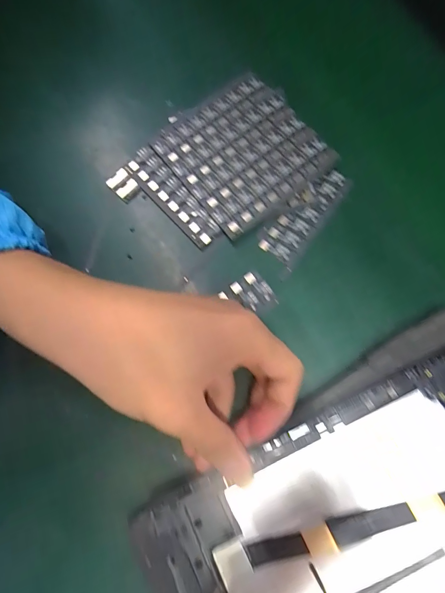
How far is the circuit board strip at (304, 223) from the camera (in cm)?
26.0
